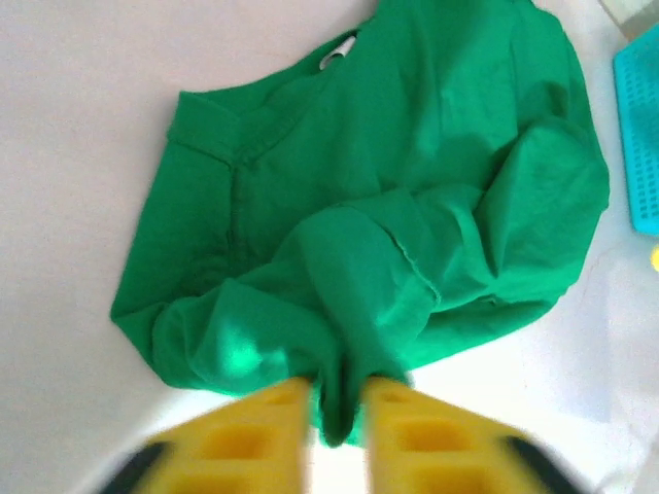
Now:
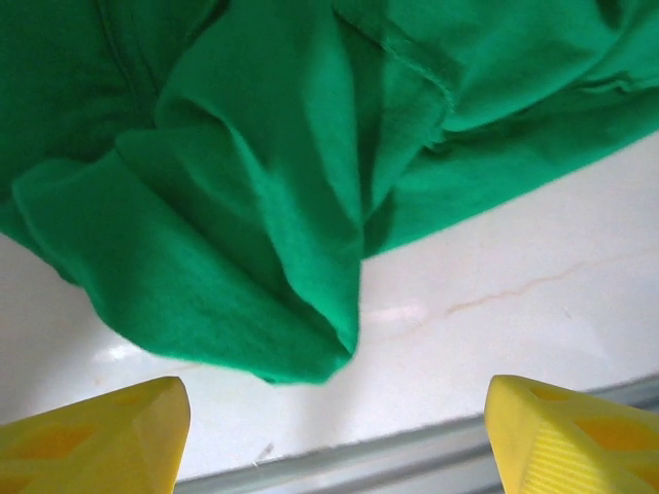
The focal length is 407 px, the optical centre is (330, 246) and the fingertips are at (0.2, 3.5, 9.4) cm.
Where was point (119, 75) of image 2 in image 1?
[229, 245]
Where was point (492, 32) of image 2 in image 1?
[447, 268]
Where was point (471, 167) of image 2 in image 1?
[423, 334]
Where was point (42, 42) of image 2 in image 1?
[200, 221]
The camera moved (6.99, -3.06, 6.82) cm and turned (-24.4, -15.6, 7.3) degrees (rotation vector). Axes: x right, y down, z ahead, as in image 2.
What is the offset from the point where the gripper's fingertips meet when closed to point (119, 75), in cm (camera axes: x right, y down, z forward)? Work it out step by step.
Same point in image 1: (229, 245)
Lens distortion: small
With the camera's turn undone = (229, 245) rotated by (24.4, 15.6, -7.3) degrees = (328, 70)
Shift in x = 328 - 119 = 209 px
Pixels from centre = 328 - 330 = -2 px
Depth = (focal length * move right - pixels from centre * move ahead) / shift = (407 * 6.99 - (-2) * 6.82) / 209 = (2844.93 - (-13.64)) / 209 = 2858.57 / 209 = 13.7 cm
Right of the camera = (x - centre x) * depth / focal length = (119 - 330) * 13.7 / 407 = -7.1 cm
Down from the camera = (y - centre y) * depth / focal length = (75 - 246) * 13.7 / 407 = -5.8 cm
Offset = (right, down, depth) - fingertips = (-7.1, -5.8, 13.7) - (0.2, 3.5, 9.4) = (-7.3, -9.3, 4.3) cm
If I closed now, would that point be between the fingertips? no
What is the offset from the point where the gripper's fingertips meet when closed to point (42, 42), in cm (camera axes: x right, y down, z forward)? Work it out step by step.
Same point in image 1: (200, 221)
Lens distortion: small
With the camera's turn undone = (200, 221) rotated by (24.4, 15.6, -7.3) degrees = (294, 48)
Shift in x = 294 - 42 = 252 px
Pixels from centre = 294 - 330 = -36 px
Depth = (focal length * move right - pixels from centre * move ahead) / shift = (407 * 6.99 - (-36) * 6.82) / 252 = (2844.93 - (-245.52)) / 252 = 3090.45 / 252 = 12.3 cm
Right of the camera ≈ -8.8 cm
Down from the camera ≈ -6.3 cm
Offset = (right, down, depth) - fingertips = (-8.8, -6.3, 12.3) - (0.2, 3.5, 9.4) = (-9.0, -9.8, 2.9) cm
If I closed now, would that point be between the fingertips? no
